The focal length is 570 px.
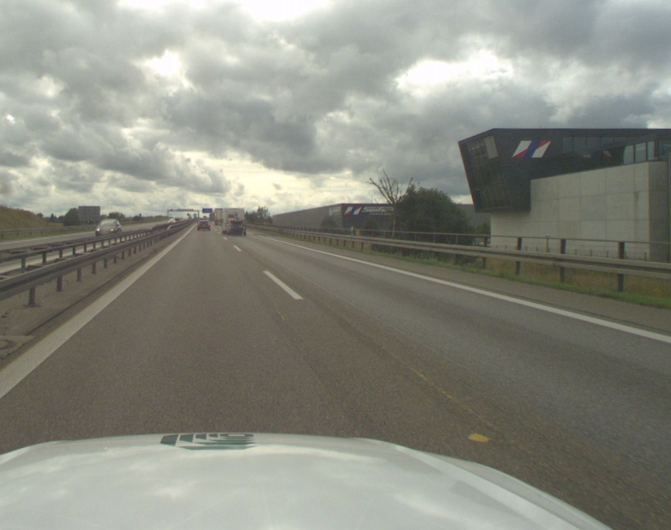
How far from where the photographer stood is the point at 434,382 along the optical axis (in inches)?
224

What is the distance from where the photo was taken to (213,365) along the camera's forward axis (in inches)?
231

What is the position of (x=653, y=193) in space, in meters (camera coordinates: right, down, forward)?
(42.10, -10.20, 91.24)

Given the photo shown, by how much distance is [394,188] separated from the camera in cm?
3649

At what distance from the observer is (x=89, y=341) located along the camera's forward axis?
6717 mm

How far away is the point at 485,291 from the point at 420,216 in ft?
72.9

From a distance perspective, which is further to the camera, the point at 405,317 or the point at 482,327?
the point at 405,317

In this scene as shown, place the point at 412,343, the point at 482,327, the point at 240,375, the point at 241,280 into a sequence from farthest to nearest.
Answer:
the point at 241,280, the point at 482,327, the point at 412,343, the point at 240,375

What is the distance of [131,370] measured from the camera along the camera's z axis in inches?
219

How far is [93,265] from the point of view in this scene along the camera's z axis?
15351 mm

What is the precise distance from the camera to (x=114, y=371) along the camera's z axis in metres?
5.43

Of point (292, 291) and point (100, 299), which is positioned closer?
point (100, 299)

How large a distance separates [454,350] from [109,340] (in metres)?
4.12

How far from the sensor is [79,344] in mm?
6601

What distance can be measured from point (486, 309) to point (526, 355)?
3.44 metres

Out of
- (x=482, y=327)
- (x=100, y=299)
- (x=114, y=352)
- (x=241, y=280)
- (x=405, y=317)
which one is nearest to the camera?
(x=114, y=352)

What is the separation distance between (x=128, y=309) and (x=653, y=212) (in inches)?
3709

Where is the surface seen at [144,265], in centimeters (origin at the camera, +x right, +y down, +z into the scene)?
(-656, 5, 1858)

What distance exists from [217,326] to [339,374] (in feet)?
8.93

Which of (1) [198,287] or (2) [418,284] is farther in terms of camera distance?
(2) [418,284]

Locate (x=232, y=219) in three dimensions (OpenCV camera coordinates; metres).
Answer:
(-10.17, -4.23, 54.22)

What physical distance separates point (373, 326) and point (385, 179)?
1098 inches

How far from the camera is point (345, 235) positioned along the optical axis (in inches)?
1448
